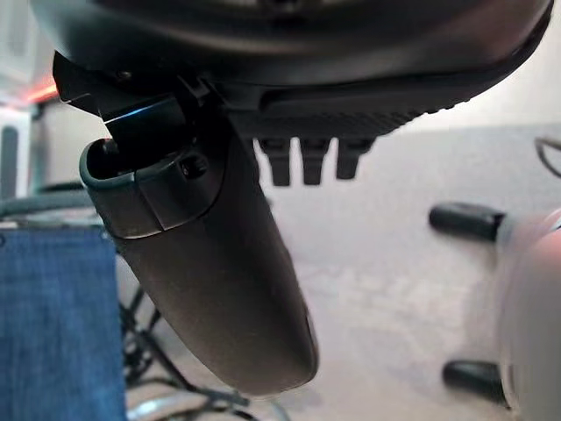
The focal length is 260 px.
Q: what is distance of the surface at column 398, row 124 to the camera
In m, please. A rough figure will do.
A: approximately 0.07 m
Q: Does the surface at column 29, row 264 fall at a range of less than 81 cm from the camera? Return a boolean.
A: true
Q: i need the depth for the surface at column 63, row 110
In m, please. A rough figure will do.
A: approximately 1.07 m
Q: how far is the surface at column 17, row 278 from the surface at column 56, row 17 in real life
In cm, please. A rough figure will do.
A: approximately 49 cm
